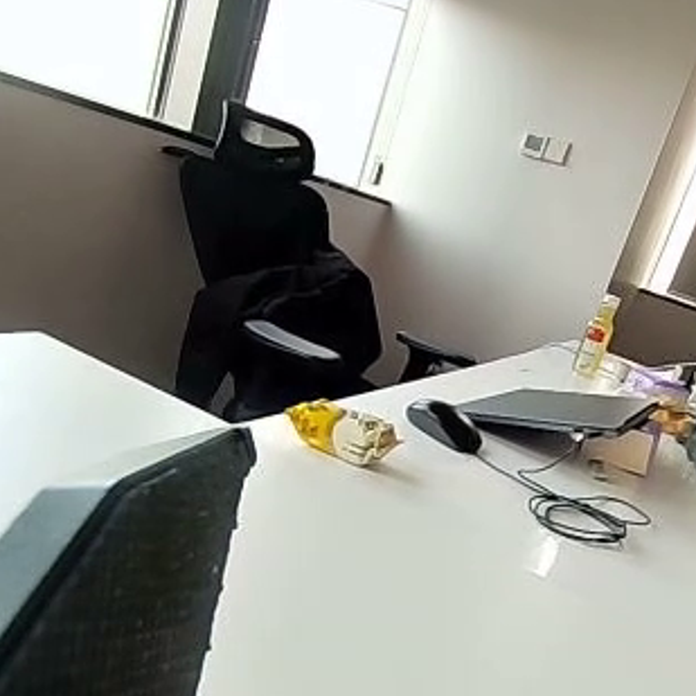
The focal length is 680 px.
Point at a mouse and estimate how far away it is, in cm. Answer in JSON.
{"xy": [444, 422], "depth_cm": 77.2}
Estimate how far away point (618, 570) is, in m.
0.61
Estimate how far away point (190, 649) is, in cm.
8.1
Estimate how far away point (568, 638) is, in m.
0.47
